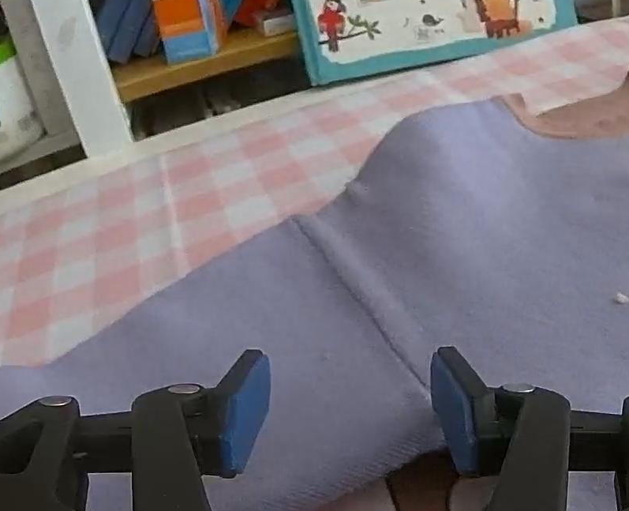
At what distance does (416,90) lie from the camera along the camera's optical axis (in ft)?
1.38

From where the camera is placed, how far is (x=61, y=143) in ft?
1.65

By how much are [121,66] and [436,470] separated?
1.469 feet

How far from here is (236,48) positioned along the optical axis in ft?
1.52

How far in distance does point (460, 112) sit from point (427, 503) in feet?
0.71

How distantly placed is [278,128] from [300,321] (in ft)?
0.72

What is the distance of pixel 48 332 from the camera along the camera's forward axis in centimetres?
27.0

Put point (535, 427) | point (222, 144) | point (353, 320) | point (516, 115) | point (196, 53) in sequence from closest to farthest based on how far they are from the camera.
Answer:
point (535, 427), point (353, 320), point (516, 115), point (222, 144), point (196, 53)

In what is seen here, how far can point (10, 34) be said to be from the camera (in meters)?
0.47

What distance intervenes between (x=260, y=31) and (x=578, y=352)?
40.2cm

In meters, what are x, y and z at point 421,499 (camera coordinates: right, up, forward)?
(0.031, -0.073, 0.163)

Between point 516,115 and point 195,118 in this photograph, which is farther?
point 195,118

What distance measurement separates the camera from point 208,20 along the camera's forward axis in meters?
0.45

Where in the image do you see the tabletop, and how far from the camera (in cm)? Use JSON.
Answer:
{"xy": [35, 244], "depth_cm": 34.7}

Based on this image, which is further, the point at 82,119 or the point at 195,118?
the point at 195,118

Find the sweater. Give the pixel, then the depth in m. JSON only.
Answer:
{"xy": [508, 244], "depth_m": 0.235}

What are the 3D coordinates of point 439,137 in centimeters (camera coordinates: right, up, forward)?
(6.0, 5.7, 27.8)

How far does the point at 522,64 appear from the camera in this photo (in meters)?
0.42

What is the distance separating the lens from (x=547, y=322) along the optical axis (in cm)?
19.9
